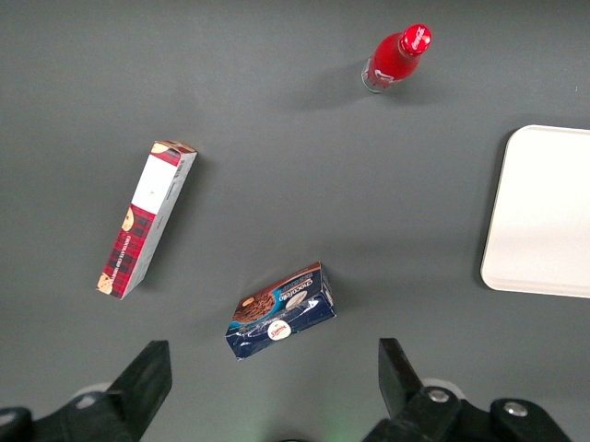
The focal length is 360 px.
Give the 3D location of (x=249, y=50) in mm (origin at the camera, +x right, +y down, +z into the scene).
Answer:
(-72, -261, 529)

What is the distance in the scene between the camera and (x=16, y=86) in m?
0.527

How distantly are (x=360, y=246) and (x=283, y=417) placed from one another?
357 mm

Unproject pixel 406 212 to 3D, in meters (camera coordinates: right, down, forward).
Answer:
(0.177, -0.022, 0.582)

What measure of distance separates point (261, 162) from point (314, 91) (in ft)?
0.444

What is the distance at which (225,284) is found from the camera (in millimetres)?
604

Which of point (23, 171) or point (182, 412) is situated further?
point (182, 412)

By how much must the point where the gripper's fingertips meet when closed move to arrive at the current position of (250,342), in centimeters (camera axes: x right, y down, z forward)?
(-5.5, 11.4, 34.6)

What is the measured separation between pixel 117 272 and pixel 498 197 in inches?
23.20

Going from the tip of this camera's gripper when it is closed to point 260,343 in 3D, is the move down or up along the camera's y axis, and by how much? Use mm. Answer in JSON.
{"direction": "down", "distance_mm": 115}

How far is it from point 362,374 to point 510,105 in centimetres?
50.9

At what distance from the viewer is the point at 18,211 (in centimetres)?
56.8

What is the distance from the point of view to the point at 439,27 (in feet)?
1.710

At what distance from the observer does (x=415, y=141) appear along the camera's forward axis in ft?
1.827

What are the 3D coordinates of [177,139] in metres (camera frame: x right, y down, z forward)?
(-0.187, -0.134, 0.554)

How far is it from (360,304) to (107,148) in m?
0.488

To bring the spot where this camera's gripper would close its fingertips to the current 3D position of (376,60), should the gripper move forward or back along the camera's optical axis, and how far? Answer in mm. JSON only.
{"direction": "forward", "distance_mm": 269}

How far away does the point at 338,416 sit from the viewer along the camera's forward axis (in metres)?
0.664

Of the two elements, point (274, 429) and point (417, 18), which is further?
point (274, 429)

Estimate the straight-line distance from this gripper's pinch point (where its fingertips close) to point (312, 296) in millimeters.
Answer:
337

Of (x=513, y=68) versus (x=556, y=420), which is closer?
(x=513, y=68)

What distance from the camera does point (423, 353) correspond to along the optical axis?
63.2 cm

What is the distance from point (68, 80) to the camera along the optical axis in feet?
1.725

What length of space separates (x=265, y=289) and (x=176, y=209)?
0.196 meters

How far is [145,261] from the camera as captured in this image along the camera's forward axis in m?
0.557
